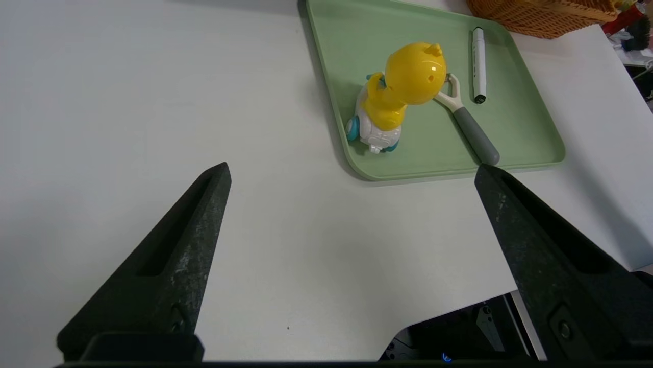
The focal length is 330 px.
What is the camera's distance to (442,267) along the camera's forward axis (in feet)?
1.138

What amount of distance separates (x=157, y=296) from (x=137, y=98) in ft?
0.900

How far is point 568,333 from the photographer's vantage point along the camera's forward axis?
0.076m

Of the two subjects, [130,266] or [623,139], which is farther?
[623,139]

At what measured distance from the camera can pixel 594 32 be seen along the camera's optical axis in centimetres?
74.3

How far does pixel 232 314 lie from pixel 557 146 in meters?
0.525

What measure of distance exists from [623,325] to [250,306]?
0.242 metres

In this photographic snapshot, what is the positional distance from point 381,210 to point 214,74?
218 millimetres

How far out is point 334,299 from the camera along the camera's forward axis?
29.1cm

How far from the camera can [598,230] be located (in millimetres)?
475

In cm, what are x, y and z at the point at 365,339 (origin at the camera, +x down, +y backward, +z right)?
(13.9, -28.8, 3.7)

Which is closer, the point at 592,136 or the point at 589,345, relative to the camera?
the point at 589,345

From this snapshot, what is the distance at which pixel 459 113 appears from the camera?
1.409 ft

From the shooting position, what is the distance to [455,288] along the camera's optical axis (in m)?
0.344

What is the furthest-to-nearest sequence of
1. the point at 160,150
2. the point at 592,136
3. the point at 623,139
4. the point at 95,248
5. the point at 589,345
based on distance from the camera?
the point at 623,139
the point at 592,136
the point at 160,150
the point at 95,248
the point at 589,345

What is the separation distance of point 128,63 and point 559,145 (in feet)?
1.915

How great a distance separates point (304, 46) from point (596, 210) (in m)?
0.489

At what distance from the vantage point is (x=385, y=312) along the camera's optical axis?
305 mm

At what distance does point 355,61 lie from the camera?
0.408m

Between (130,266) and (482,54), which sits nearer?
(130,266)

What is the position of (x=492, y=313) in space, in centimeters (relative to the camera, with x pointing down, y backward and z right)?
(14.9, -37.2, 19.2)

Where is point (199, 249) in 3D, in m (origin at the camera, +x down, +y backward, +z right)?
(0.019, -0.092, -0.034)

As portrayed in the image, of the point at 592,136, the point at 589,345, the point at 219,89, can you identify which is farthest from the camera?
the point at 592,136
